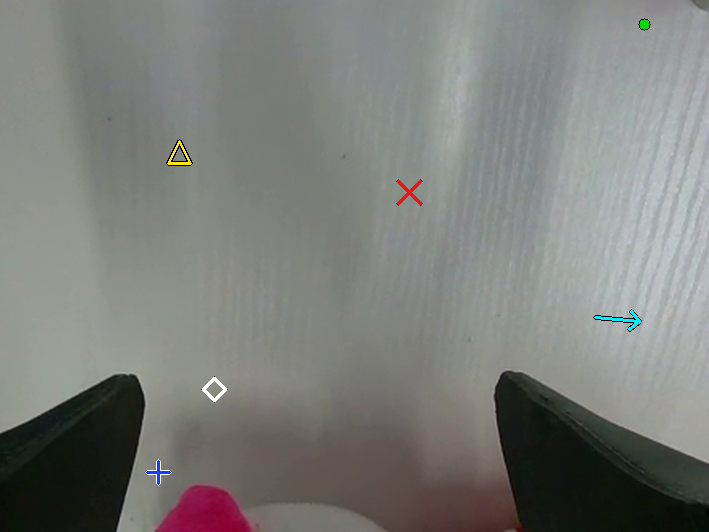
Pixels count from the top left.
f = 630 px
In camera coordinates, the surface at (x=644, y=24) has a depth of 0.18 m.
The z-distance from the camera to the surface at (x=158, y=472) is 0.24 m.
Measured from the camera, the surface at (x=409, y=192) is 0.20 m away.
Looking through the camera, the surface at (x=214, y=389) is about 0.23 m away.
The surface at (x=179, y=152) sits 0.20 m from the camera.
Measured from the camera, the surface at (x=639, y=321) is 0.21 m away.
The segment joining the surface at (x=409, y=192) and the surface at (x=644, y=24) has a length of 0.08 m.
